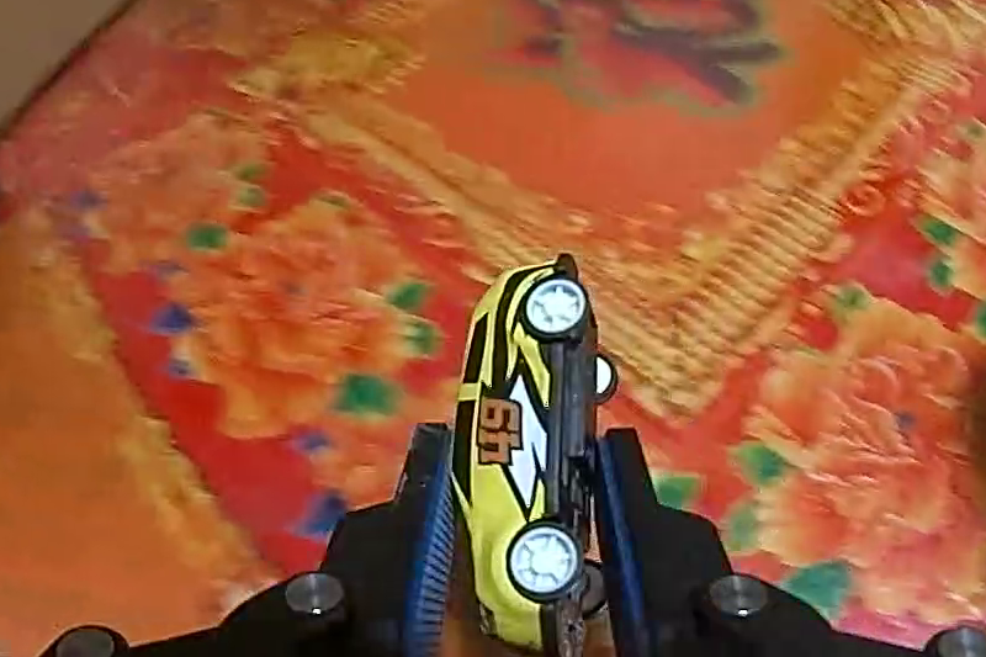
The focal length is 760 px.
required jaw opening for the small yellow toy car at pixel column 540, row 380 = 0.020 metres
viewer distance to the small yellow toy car at pixel column 540, row 380 = 0.114 metres
